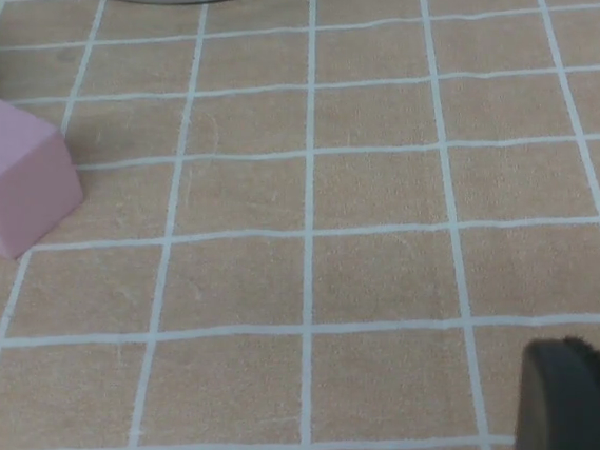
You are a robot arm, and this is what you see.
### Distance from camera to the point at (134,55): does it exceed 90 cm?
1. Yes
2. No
2.

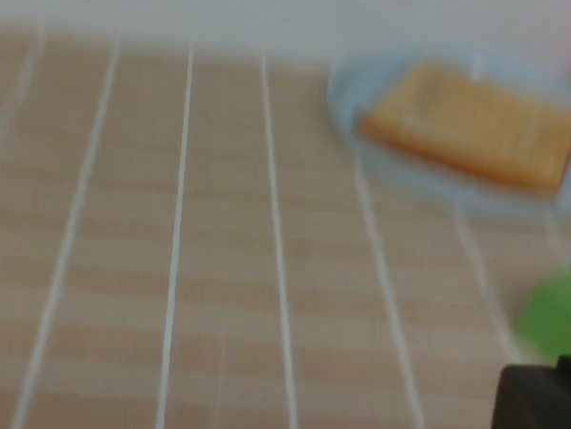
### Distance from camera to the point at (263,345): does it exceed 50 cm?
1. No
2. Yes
1.

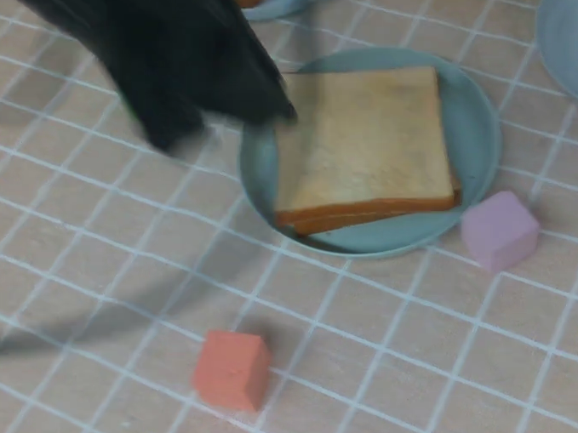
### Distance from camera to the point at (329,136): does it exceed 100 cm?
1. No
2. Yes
1.

